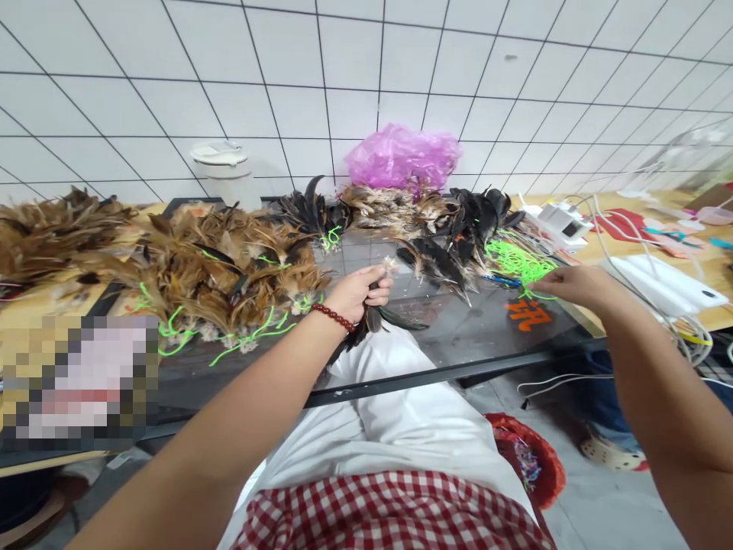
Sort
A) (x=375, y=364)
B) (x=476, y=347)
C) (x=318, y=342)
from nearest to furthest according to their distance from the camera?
(x=318, y=342), (x=375, y=364), (x=476, y=347)

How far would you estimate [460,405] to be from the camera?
389mm

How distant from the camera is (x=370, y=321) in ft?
1.087

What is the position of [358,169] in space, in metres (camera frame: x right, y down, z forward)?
(-0.015, -0.287, 0.502)

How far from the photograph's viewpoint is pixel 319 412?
43.4 centimetres

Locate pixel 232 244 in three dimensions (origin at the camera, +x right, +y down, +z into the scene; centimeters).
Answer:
(-21.3, -6.3, 40.5)

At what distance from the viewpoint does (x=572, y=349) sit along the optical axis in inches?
12.53

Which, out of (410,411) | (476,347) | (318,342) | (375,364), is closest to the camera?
(318,342)

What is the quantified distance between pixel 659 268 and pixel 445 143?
1.739 feet

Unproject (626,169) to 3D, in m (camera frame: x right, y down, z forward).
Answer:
(0.807, -0.431, 0.695)

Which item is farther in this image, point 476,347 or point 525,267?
point 476,347

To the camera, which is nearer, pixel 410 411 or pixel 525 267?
pixel 410 411

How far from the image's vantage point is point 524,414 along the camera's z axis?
923 mm

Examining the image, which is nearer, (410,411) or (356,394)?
(356,394)

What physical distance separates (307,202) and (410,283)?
781 mm

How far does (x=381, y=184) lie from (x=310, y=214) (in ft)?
0.560

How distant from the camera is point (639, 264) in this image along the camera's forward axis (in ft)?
1.337

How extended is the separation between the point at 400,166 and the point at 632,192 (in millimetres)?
876

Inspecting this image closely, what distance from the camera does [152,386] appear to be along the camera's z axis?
34.7 cm

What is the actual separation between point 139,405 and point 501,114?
0.927 metres

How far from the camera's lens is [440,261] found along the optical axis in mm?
429

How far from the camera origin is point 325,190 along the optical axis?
62.6 cm

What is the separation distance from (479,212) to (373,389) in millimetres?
523
